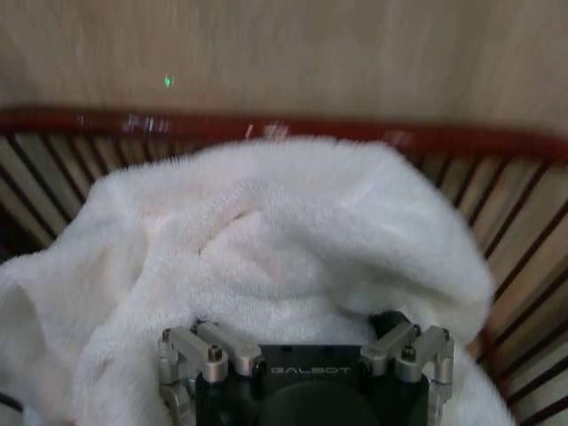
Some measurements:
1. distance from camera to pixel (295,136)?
17.1 cm
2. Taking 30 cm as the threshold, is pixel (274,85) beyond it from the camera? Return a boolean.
false
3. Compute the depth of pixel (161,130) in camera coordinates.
18.6 cm
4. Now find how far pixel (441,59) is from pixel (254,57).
11.0 cm
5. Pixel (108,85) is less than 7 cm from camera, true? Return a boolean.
false
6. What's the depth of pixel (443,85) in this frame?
16.7 cm
